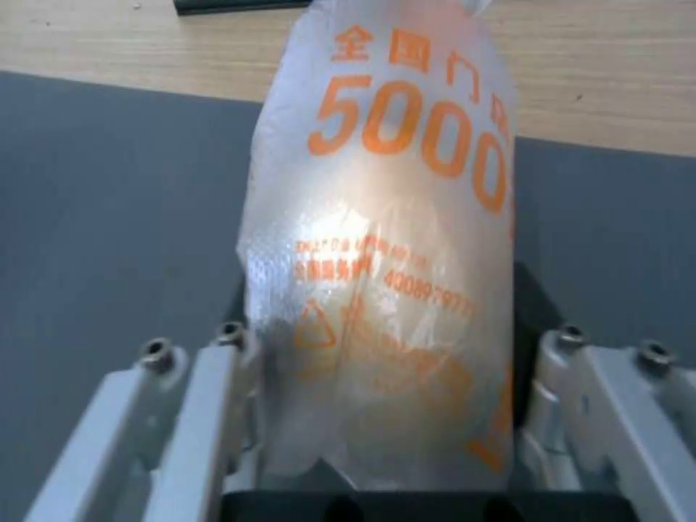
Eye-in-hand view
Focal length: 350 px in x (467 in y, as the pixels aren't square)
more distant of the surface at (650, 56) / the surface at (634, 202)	the surface at (650, 56)
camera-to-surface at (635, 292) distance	11.8 cm
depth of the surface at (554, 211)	13.9 cm
